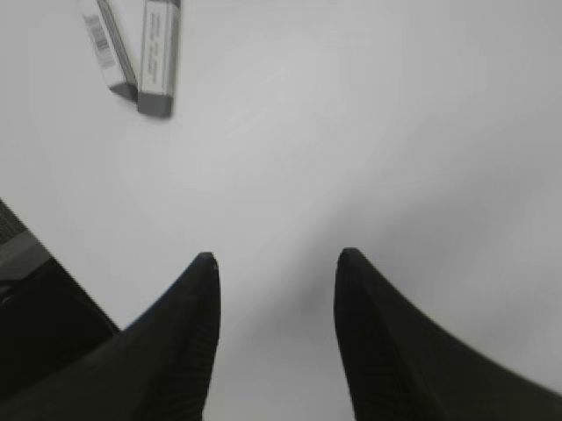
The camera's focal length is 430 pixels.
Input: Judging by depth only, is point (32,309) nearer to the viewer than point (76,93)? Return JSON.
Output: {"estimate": false}
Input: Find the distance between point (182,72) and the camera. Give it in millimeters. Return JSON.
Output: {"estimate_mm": 216}
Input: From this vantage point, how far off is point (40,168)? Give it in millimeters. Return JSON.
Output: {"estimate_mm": 232}
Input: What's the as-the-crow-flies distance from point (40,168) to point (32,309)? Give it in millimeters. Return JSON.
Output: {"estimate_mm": 315}
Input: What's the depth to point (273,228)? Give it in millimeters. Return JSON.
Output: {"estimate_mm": 218}
